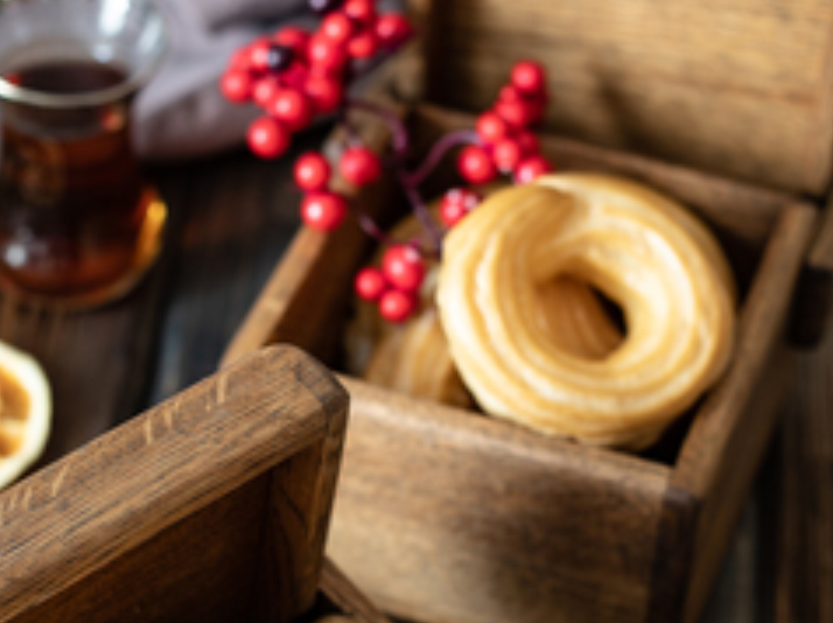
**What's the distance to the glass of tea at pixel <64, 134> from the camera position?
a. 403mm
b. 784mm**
b

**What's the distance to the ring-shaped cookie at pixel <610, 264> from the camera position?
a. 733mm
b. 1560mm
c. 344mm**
a

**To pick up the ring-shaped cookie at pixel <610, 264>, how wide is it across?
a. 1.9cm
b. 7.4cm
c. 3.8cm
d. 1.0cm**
b

